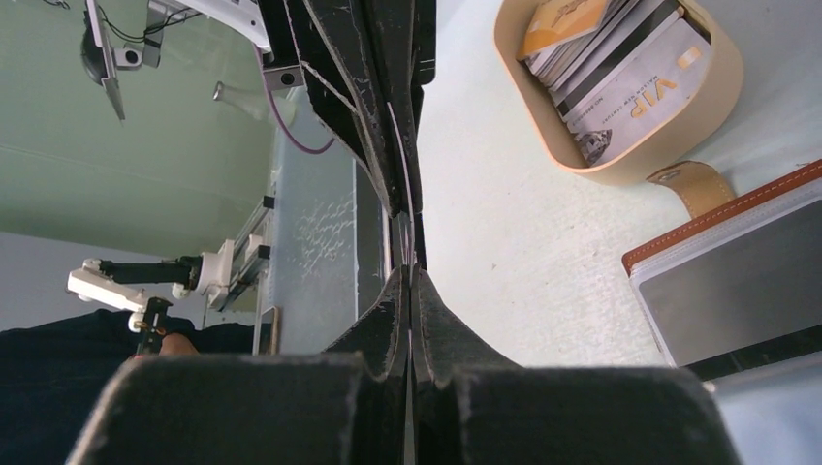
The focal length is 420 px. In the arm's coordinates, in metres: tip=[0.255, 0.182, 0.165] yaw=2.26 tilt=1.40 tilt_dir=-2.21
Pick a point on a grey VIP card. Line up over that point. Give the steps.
Grey VIP card: pixel (657, 81)
Where the gripper would land: (637, 323)
Offset right in the image ≈ 0.048 m
Offset up in the image ≈ 0.129 m
Image right, in the arm's axes = (cos(yaw), sin(yaw)) = (cos(2.26), sin(2.26)) = (-0.636, 0.772)
Image up, in the arm's axes = (-sin(yaw), cos(yaw)) = (-0.772, -0.636)
Move = offset right × image right + offset up × image up = 0.048 × (-0.636, 0.772) + 0.129 × (-0.772, -0.636) = (-0.130, -0.045) m
Goal = tip + move = (0.255, 0.182) + (-0.130, -0.045) = (0.125, 0.137) m
Length of the move = √((-0.130)² + (-0.045)²) = 0.138 m
Lined up before moving (within 0.02 m)? 0.138 ≥ 0.02, so no
